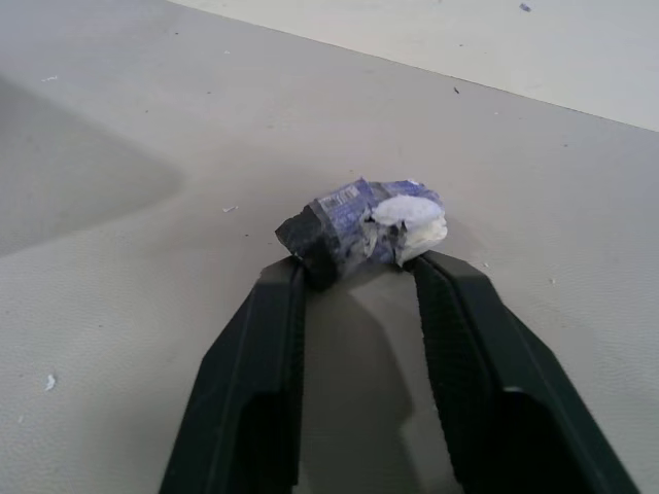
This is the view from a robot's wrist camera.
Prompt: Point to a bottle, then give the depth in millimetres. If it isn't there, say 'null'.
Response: null

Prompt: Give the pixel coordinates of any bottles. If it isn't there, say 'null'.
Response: null

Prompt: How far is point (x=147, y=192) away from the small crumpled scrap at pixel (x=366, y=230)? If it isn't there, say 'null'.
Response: 69 mm.

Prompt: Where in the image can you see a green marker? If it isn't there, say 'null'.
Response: null

